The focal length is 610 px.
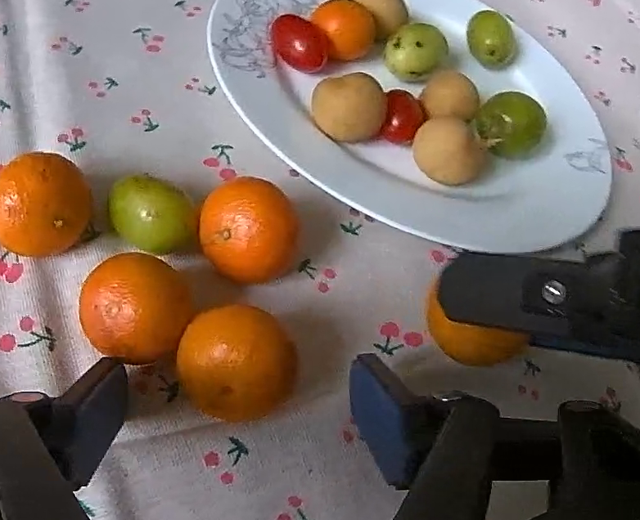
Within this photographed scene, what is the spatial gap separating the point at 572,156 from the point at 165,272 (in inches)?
8.22

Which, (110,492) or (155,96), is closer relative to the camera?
(110,492)

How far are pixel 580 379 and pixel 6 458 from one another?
0.198 metres

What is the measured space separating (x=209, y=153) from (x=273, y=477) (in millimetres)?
124

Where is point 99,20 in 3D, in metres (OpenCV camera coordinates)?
(-0.100, -0.110, 0.253)

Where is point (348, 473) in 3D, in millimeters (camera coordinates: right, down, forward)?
(9, 62, 170)

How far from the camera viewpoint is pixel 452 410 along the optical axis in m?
0.103

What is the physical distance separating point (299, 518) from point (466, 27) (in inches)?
10.17

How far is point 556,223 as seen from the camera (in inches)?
9.59

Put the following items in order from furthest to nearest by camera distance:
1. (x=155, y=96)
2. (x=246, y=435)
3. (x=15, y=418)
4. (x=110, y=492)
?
(x=155, y=96) → (x=246, y=435) → (x=110, y=492) → (x=15, y=418)

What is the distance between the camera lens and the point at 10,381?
0.509 feet

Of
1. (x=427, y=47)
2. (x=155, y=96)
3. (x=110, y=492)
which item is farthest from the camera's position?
(x=427, y=47)

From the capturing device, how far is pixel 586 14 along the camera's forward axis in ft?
1.170

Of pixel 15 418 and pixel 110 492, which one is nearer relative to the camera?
pixel 15 418

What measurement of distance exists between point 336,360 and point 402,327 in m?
0.028

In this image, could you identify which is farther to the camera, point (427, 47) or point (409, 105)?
point (427, 47)

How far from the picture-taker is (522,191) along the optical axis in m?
0.257

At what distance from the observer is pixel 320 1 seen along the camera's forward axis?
0.299 m

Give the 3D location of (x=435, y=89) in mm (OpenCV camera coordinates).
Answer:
(51, -72, 251)

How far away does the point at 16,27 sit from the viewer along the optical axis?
23.7cm

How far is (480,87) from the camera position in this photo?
30.1 cm

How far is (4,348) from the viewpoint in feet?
0.525

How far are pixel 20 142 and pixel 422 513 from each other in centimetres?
19.6
